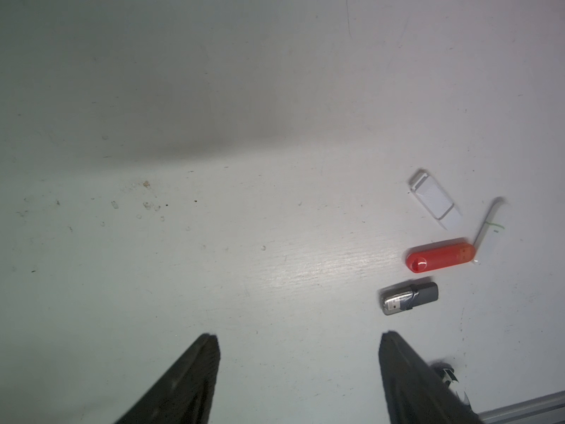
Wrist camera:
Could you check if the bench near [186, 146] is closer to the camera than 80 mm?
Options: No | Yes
No

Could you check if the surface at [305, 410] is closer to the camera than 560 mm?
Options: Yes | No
Yes

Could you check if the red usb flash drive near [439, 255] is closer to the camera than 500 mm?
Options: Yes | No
Yes

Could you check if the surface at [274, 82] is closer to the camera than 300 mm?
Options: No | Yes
Yes

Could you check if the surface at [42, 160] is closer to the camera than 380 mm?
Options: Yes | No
Yes

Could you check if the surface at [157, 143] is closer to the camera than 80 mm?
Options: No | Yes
No

